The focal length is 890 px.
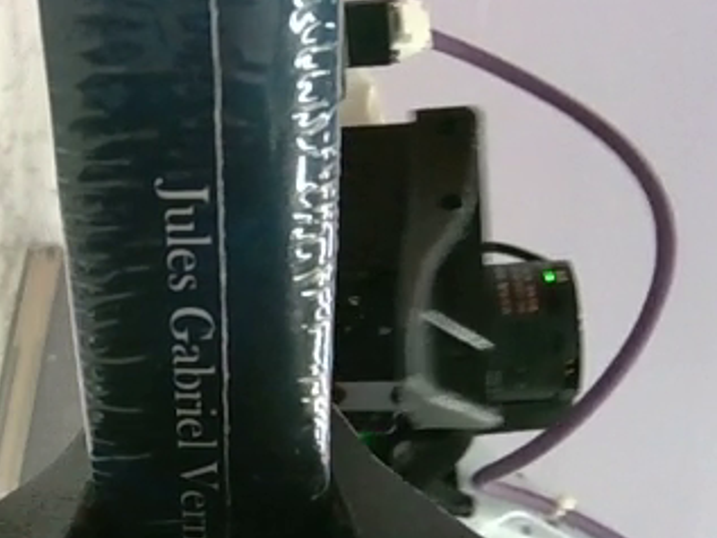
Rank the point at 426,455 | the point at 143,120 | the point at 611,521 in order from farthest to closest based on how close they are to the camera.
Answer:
the point at 611,521, the point at 426,455, the point at 143,120

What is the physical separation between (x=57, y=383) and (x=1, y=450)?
5.0 cm

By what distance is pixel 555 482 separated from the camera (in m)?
0.844

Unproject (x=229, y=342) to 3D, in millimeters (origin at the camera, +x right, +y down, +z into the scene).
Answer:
(-13, 7, 88)

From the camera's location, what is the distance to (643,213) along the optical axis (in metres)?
0.878

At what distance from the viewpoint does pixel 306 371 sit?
0.093 meters

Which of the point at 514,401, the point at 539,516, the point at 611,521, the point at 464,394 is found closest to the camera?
the point at 464,394

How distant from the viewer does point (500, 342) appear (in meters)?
0.342

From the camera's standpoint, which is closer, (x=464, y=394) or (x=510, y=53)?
(x=464, y=394)

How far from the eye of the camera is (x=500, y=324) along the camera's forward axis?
34.3cm

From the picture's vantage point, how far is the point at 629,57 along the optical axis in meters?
0.892

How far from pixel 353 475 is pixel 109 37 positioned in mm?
59

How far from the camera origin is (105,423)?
91mm

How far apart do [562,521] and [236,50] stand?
0.404 metres

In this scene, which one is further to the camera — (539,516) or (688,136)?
(688,136)

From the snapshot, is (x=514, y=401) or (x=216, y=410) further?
(x=514, y=401)

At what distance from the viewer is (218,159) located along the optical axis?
81 millimetres

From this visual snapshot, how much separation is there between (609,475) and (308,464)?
804 mm

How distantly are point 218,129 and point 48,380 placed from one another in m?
0.440

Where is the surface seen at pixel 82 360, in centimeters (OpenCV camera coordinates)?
(-2.9, 1.0, 9.0)

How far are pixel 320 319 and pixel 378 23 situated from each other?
234mm

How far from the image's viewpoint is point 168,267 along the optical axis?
84 mm

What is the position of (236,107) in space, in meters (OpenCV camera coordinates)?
(-0.011, -0.015, 0.080)
